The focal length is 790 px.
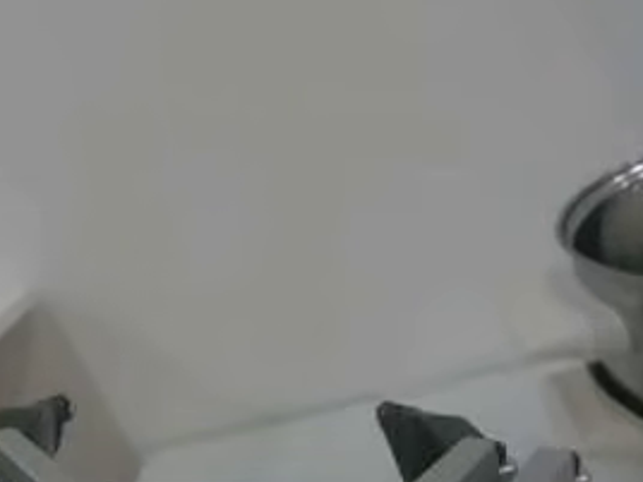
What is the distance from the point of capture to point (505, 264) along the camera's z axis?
2.499 ft

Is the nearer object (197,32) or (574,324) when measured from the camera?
(574,324)

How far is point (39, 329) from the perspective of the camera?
2.628 ft

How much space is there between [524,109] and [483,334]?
0.213 metres

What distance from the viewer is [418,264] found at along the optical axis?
766 millimetres

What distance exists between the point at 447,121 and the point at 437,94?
0.025 meters

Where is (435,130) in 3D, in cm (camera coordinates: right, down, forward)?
(9.9, -10.0, 73.3)

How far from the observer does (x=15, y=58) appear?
0.731 meters

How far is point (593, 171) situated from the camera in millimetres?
735

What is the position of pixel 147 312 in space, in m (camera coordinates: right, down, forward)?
(-0.178, 0.073, 0.791)

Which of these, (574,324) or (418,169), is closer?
(574,324)

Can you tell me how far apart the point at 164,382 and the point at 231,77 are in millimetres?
320

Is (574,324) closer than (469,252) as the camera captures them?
Yes

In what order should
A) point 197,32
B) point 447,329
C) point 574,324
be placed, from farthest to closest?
point 447,329, point 197,32, point 574,324

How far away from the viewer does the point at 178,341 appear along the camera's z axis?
31.43 inches

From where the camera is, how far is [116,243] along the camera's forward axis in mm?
774

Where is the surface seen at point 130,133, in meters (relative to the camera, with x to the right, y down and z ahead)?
(-0.185, -0.105, 0.745)

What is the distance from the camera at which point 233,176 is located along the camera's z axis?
0.751 metres

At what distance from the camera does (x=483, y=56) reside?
2.342 feet

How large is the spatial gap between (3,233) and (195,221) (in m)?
0.204

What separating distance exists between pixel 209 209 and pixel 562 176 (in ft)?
1.052

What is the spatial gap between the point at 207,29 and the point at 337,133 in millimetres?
153

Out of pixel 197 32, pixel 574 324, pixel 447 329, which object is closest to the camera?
pixel 574 324
